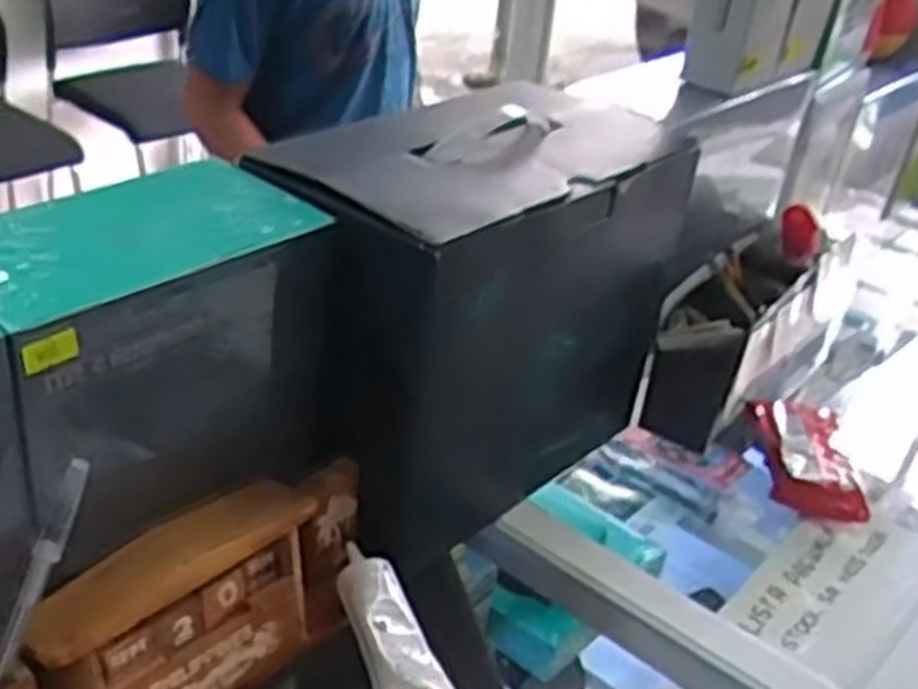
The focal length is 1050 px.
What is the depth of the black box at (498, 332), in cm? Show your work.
Edge pixels: (293, 138), (427, 565)
Actual span ≈ 25.2 cm
Span in the image = √((427 - 293)² + (565 - 138)²) = 448 px
Depth = focal length × actual span / span in the image = 1050 × 25.2 / 448 = 59.1 cm
